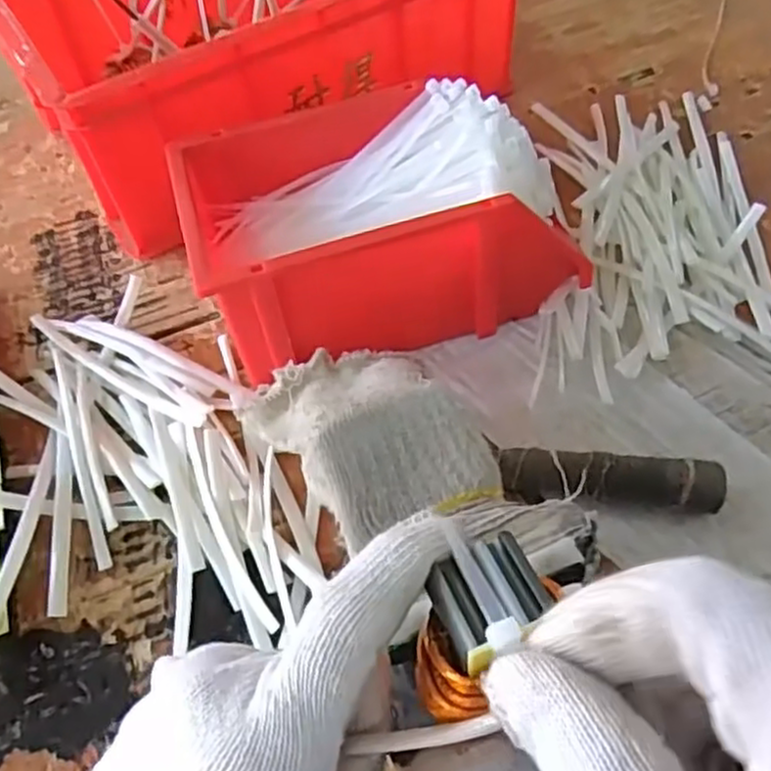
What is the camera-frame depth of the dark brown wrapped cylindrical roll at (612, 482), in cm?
41.3
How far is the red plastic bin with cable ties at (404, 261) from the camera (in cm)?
49.4
